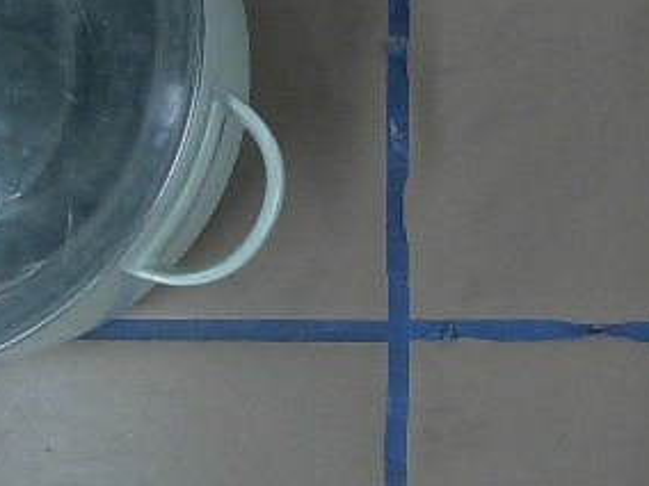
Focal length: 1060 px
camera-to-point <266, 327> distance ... 0.492 m
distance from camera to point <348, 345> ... 0.491 m
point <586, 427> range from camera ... 0.488 m
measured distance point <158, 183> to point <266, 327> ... 0.144 m
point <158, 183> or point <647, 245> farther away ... point <647, 245>
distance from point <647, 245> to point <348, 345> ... 0.146 m
